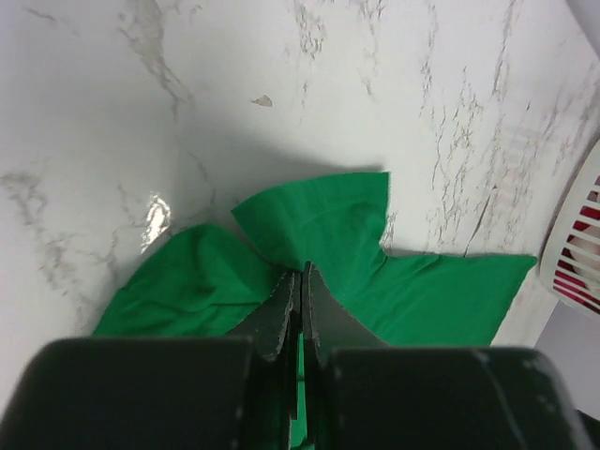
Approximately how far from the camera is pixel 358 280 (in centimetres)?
28.6

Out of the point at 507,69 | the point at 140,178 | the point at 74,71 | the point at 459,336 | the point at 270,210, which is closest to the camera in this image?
the point at 74,71

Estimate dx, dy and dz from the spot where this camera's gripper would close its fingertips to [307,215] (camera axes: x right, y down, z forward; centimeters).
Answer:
(0.3, -2.6, 7.2)

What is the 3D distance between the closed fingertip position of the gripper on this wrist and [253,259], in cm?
7.2

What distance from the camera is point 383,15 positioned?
0.703ft

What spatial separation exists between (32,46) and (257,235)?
4.89 inches

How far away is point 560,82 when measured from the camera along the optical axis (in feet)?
1.257

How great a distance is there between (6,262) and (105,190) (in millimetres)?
47

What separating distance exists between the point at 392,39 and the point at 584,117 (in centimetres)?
38.3

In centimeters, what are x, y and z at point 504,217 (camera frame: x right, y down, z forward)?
(23.5, -1.0, 43.0)

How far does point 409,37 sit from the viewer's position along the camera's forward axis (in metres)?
0.233

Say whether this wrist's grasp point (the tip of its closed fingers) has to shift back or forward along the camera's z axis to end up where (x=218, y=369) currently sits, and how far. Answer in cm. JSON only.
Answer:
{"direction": "back", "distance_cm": 11.7}

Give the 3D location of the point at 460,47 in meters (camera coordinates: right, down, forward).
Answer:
(0.114, -0.131, 0.266)

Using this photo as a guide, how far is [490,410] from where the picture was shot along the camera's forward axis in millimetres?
30

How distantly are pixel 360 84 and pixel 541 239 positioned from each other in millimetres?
462

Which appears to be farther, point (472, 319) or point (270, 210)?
point (472, 319)

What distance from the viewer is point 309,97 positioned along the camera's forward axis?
0.675ft

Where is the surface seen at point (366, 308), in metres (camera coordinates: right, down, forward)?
(0.052, 0.070, 0.315)

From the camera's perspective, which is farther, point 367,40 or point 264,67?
point 367,40

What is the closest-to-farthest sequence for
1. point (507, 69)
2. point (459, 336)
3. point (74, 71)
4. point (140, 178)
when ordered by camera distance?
point (74, 71), point (140, 178), point (507, 69), point (459, 336)

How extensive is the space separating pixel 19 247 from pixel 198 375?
15.9 centimetres

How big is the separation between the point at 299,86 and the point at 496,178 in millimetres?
271

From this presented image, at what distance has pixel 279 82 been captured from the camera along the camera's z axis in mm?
191

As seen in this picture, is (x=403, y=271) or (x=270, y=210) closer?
(x=270, y=210)

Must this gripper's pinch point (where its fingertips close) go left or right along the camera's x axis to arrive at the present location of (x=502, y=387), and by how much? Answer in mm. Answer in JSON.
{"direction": "right", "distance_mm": 19}

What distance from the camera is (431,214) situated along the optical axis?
33.0 cm

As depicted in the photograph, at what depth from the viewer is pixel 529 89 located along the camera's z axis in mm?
349
